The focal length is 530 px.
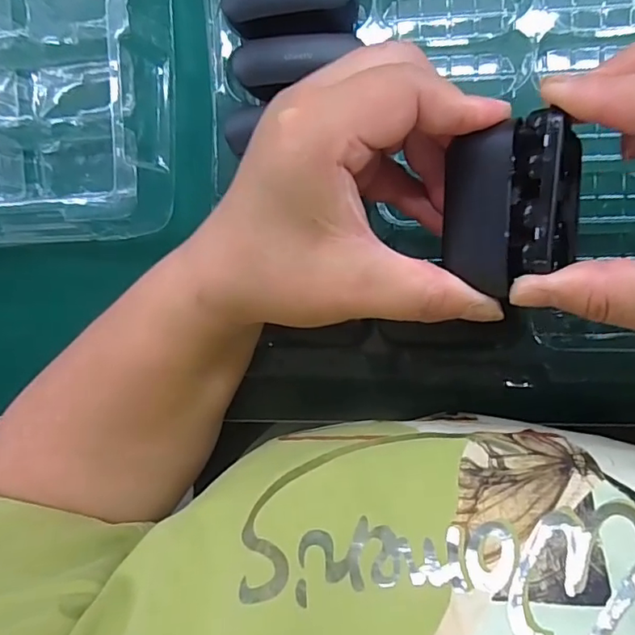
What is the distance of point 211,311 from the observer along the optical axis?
0.214 meters

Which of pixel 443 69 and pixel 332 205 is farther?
pixel 443 69

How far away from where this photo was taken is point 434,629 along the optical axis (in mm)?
186

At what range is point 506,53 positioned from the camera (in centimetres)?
27.0

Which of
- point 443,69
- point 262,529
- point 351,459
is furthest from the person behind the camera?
point 443,69

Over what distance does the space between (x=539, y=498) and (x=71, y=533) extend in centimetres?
20.3

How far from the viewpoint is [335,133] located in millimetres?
172

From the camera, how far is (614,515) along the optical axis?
0.641 feet

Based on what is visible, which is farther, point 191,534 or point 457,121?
point 191,534

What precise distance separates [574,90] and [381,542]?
0.174 meters

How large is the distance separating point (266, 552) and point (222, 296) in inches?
3.68

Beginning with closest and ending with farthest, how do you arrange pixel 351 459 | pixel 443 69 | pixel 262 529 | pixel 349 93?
pixel 349 93 → pixel 262 529 → pixel 351 459 → pixel 443 69

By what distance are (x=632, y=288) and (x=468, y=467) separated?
3.86 inches

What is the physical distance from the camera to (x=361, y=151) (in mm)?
178

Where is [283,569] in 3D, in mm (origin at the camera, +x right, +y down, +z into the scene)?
(-11, 84, 182)

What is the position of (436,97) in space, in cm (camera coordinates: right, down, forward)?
(4.1, -7.6, 18.0)

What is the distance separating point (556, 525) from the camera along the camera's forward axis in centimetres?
19.9

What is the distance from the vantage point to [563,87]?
0.173 m

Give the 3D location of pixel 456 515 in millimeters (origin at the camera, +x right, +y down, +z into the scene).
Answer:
(55, 78, 212)

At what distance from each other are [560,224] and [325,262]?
9.0 cm

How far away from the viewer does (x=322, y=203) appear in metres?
0.182

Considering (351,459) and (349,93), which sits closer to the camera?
(349,93)

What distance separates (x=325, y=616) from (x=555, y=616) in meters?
0.078
